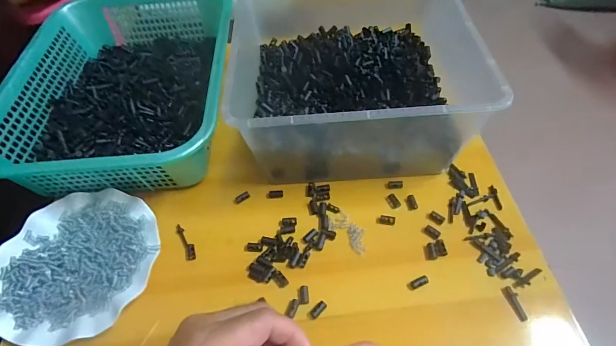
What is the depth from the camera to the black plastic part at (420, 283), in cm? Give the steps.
Edges: (409, 287), (428, 277)
Actual size parallel to the image plane ≈ 2.3 cm
Size in the image = √((428 - 409)² + (287 - 277)²) = 21 px
Focal length ≈ 370 px
Distance from the camera = focal length × actual size / size in the image = 370 × 2.3 / 21 = 40.5 cm
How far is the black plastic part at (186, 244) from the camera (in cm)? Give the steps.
Edges: (179, 224), (192, 260)
Actual size parallel to the image plane ≈ 4.7 cm
Size in the image = √((192 - 179)² + (260 - 224)²) = 38 px
Distance from the camera = focal length × actual size / size in the image = 370 × 4.7 / 38 = 45.8 cm
